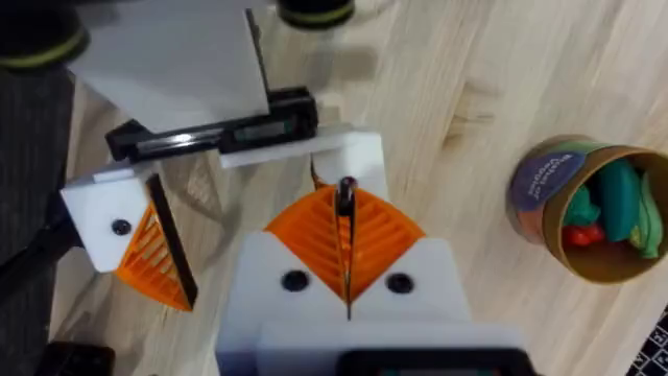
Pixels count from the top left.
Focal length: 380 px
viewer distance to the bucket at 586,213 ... 37.5 cm.
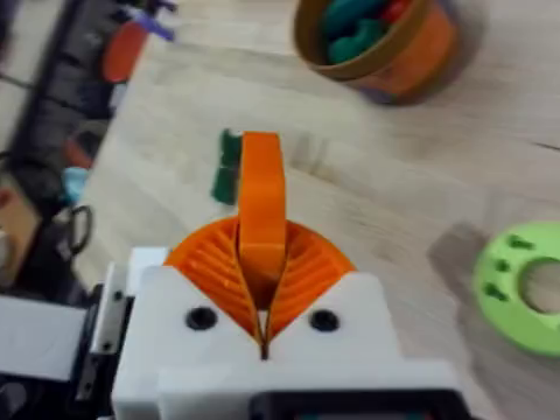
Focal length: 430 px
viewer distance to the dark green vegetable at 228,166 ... 54.5 cm.
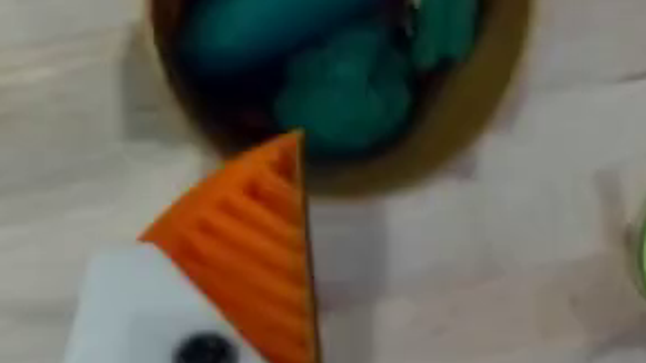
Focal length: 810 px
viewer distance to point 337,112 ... 31.3 cm.
